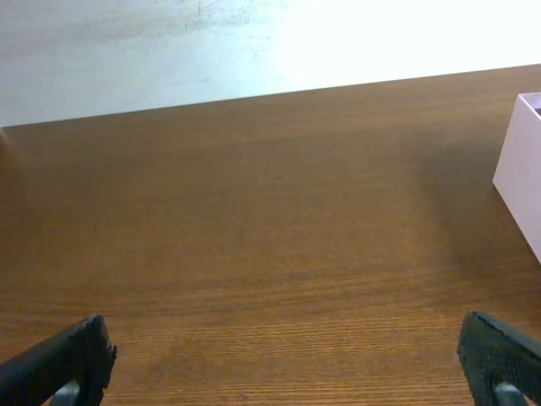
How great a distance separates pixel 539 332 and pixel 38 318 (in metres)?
0.386

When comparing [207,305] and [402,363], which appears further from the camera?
[207,305]

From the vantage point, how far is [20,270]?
1.210ft

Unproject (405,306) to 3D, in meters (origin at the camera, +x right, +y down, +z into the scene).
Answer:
(0.101, 0.077, 0.267)

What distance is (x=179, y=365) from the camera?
10.30 inches

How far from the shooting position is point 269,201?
0.392m

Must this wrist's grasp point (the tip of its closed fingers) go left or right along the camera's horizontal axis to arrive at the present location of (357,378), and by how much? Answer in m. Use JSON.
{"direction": "right", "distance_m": 0.052}

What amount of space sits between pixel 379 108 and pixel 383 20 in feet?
0.455

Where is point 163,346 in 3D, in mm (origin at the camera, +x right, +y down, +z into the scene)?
(-79, 107, 276)

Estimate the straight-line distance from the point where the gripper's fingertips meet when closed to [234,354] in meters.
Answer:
0.184

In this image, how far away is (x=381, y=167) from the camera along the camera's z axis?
0.405m

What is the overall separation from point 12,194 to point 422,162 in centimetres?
51.2

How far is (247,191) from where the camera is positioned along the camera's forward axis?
0.411 m

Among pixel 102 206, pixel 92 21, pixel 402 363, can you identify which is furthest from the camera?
pixel 92 21

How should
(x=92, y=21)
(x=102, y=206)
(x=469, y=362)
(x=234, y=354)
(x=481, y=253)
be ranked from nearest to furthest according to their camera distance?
(x=469, y=362) < (x=234, y=354) < (x=481, y=253) < (x=102, y=206) < (x=92, y=21)

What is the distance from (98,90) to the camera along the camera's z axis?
64.7cm

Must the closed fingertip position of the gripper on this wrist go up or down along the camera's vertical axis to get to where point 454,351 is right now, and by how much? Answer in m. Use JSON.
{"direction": "down", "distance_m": 0.065}

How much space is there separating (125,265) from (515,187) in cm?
36.1

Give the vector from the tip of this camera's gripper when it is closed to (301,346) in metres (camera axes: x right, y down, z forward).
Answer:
(0.018, 0.068, 0.162)

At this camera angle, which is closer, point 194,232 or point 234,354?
point 234,354

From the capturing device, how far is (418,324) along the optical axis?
10.02 inches

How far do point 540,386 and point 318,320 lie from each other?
21.4 centimetres

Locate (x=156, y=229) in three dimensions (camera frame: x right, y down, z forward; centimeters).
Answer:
(-11.8, 2.7, 38.5)

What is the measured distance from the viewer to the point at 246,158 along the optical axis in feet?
1.528

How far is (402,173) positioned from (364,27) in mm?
276

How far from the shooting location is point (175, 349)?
273mm

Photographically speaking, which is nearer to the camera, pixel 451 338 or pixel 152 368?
pixel 451 338
